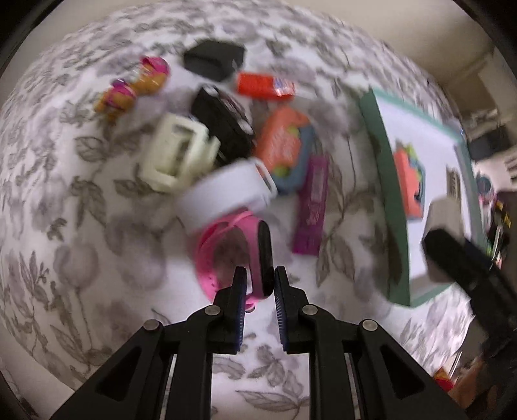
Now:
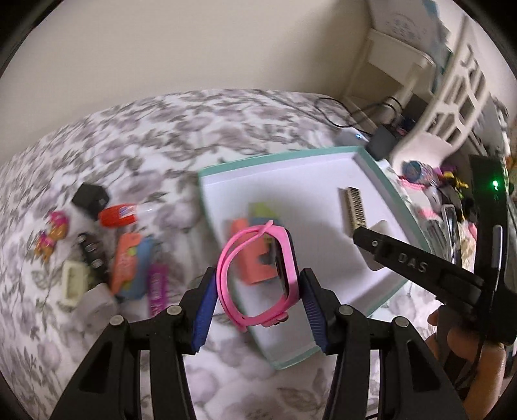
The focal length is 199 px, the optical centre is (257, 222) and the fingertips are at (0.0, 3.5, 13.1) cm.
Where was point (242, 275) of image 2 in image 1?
[404, 204]
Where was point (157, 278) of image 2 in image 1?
[320, 173]
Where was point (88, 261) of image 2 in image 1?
[221, 124]
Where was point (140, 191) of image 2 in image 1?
[287, 74]
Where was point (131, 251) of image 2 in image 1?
[292, 130]
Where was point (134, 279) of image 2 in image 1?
[296, 166]
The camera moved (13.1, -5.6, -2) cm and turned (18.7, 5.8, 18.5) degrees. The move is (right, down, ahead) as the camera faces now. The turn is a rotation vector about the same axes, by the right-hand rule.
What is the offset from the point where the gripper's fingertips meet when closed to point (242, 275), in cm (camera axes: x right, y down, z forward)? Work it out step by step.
In image 1: (404, 204)
Lens distortion: too large to triangulate
Depth by eye ~ 18.9 cm
Right of the camera ~ -1.5 cm
Down from the camera ~ 5.2 cm
From the fingertips = (right, down, depth) - fingertips = (-1.5, 5.2, 18.9) - (0.0, 3.5, 13.1) = (-1.5, 1.7, 5.8) cm
Between the fingers? no
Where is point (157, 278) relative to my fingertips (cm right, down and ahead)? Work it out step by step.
In image 1: (320, 173)
Lens distortion: too large to triangulate
Depth by eye ~ 18.0 cm
Right of the camera ~ -10.3 cm
Down from the camera ~ 5.7 cm
From the fingertips = (right, down, depth) - fingertips = (-10.3, 5.7, 18.0) - (0.0, 3.5, 13.1) = (-10.3, 2.2, 4.9) cm
Between the fingers? no
